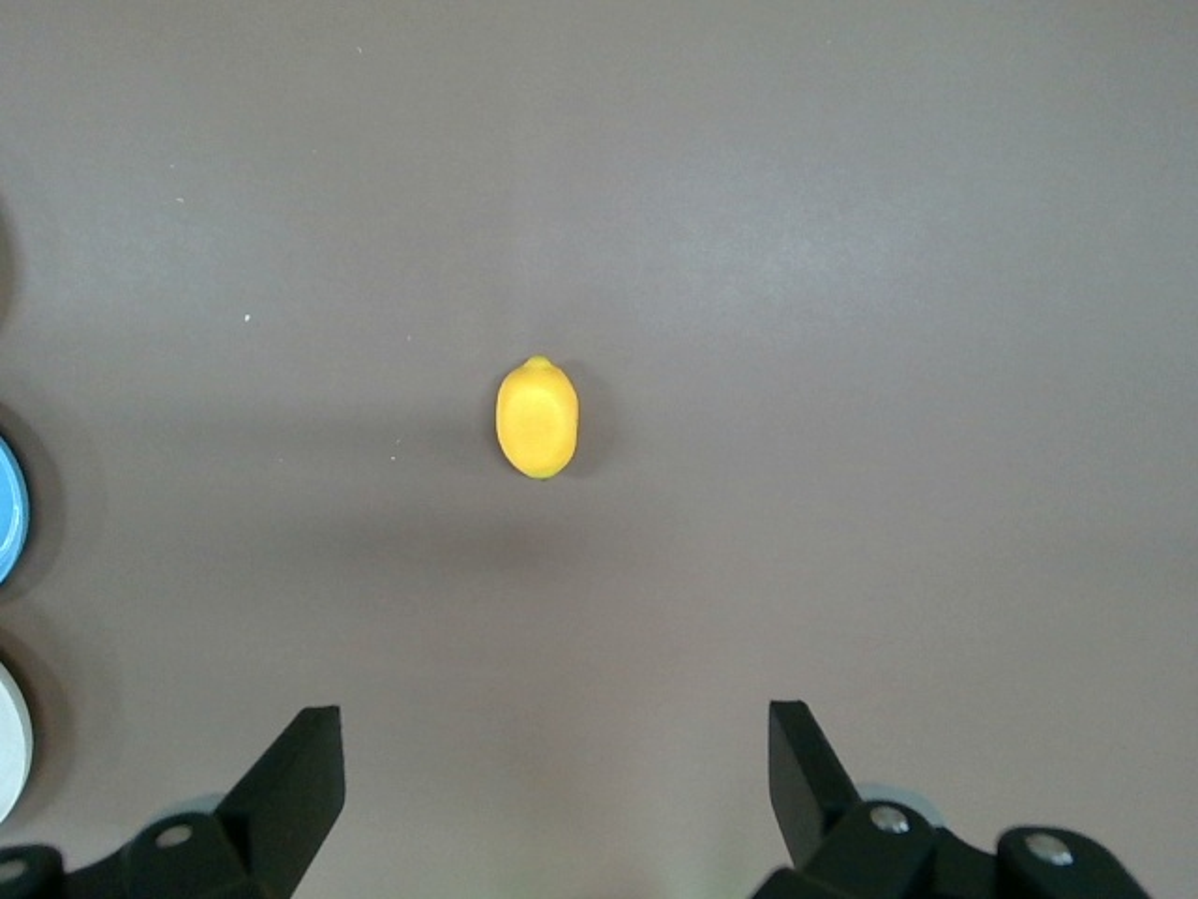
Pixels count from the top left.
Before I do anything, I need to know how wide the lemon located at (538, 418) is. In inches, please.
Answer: about 2.4in
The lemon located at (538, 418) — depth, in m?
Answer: about 0.519m
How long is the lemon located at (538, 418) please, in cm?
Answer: about 8.9cm
